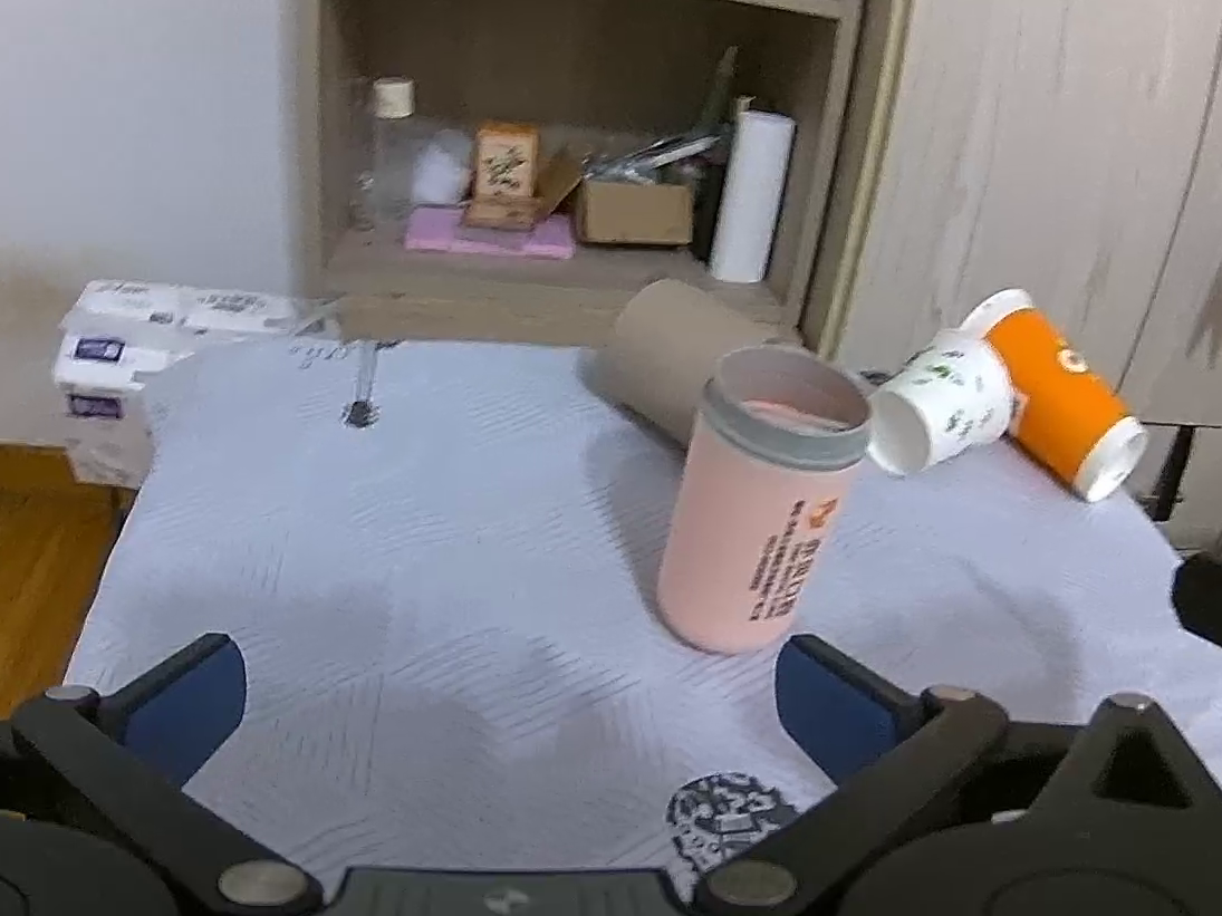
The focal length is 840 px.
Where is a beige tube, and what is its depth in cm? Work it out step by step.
Location: (655, 365)
Endpoints: (639, 414), (713, 299)
Apparent size = √((713 − 639)² + (414 − 299)²) = 137 px
True size ≈ 7.2 cm
Depth = focal length × true size ÷ apparent size = 840 × 7.2 ÷ 137 = 44.1 cm
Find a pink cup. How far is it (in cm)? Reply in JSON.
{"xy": [779, 441], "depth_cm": 25.8}
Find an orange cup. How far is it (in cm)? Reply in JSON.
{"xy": [1070, 421], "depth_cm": 42.1}
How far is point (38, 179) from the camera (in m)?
1.060
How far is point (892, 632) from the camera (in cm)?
33.5
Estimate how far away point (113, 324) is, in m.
0.921
